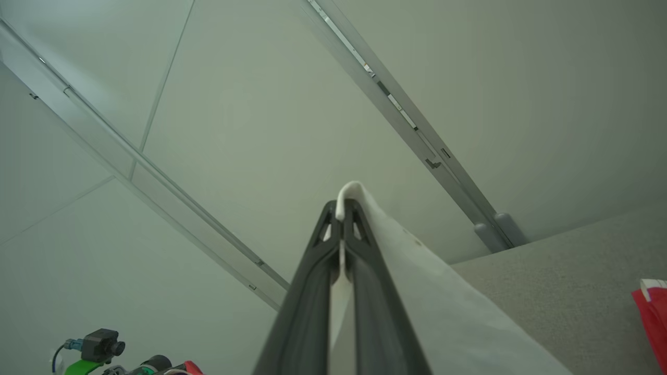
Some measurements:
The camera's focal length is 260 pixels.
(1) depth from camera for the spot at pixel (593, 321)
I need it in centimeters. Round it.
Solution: Around 26 centimeters.
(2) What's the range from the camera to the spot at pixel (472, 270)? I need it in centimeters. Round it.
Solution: It's roughly 41 centimeters from the lens.
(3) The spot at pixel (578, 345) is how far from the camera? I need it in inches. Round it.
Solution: Around 10 inches.
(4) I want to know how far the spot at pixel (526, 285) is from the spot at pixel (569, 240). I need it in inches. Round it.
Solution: Approximately 3 inches.
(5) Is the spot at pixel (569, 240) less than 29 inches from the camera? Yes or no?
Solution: yes
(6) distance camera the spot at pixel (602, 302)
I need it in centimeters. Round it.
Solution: I'd estimate 26 centimeters.
